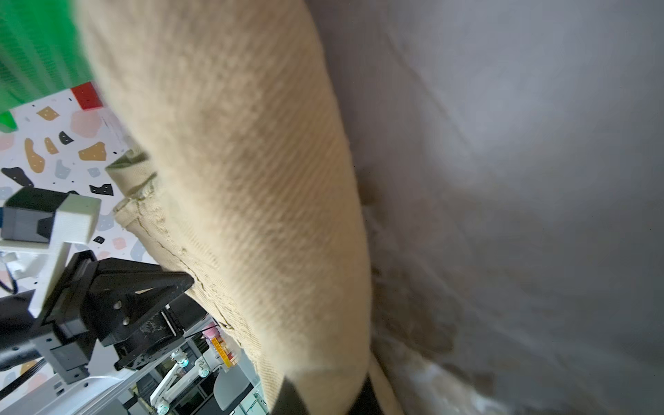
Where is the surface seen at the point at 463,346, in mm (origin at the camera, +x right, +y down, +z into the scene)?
(40, 39, 69)

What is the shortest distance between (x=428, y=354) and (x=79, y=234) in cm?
25.6

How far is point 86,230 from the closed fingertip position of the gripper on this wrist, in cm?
21.6

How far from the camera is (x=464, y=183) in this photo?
0.156 feet

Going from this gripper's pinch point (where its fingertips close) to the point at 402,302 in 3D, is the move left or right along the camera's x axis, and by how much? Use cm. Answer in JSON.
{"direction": "right", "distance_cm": 2.5}

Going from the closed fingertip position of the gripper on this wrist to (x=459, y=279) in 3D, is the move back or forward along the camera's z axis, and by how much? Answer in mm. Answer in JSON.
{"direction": "back", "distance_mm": 35}

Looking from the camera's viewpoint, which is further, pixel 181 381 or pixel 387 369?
pixel 181 381

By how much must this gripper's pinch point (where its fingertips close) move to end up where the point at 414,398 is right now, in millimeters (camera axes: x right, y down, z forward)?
(37, 27, 6)

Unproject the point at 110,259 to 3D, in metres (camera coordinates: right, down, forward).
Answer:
(-0.216, 0.049, 0.231)

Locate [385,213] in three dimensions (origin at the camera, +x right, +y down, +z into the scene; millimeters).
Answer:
(17, 2, 68)

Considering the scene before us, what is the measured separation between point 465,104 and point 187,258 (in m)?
0.229

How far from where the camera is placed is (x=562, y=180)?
3.7 cm

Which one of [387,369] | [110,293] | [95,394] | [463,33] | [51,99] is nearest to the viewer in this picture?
[463,33]

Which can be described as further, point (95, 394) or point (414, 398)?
point (95, 394)

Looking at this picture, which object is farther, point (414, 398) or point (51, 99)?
point (51, 99)

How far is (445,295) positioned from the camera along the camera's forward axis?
65mm

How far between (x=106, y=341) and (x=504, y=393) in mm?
303

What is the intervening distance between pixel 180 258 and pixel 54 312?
88mm

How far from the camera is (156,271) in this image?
0.779 ft

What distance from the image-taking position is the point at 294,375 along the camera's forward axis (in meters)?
0.061

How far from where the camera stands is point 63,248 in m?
0.186

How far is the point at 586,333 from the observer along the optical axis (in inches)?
1.78

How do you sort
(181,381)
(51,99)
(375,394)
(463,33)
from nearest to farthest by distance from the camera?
1. (463,33)
2. (375,394)
3. (51,99)
4. (181,381)

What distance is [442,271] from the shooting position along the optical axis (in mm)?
63

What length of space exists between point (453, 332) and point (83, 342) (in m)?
0.283

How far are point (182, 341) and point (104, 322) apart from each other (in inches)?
10.91

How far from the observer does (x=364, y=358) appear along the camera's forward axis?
0.065m
